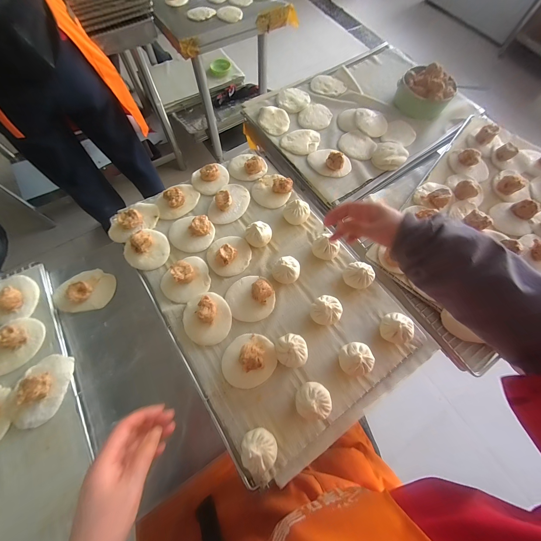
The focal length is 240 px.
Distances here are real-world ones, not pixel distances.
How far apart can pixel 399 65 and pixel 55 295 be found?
114.3 centimetres

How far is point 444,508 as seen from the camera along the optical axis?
234mm

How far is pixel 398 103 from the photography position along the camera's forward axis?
27.19 inches

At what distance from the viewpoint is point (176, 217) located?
0.539 m

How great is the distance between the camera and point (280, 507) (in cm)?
36.3

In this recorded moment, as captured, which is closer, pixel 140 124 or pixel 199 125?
pixel 140 124

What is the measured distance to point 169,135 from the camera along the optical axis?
132.4cm

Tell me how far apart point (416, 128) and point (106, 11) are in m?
1.086

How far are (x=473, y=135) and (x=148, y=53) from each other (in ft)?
6.091

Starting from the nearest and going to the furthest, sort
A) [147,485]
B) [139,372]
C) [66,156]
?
[147,485] < [139,372] < [66,156]

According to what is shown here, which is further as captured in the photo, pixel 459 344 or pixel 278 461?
pixel 459 344

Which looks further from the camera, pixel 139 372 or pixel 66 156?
pixel 66 156

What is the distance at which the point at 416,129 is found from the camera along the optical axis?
0.663 m

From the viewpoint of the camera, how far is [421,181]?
1.931 ft

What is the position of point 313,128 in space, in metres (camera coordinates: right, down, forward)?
(0.116, -0.386, 0.648)

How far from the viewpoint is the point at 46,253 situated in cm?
135.1

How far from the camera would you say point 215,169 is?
0.554 m

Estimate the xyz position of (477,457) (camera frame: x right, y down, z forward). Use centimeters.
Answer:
(90.1, 81.3, 103.5)

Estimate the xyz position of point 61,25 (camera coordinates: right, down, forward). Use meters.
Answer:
(-0.527, -0.618, 0.600)

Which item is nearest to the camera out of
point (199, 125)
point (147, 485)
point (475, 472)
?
point (147, 485)

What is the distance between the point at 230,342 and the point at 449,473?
1.379m

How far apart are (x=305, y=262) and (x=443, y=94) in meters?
0.603

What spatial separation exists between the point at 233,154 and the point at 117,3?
734 millimetres
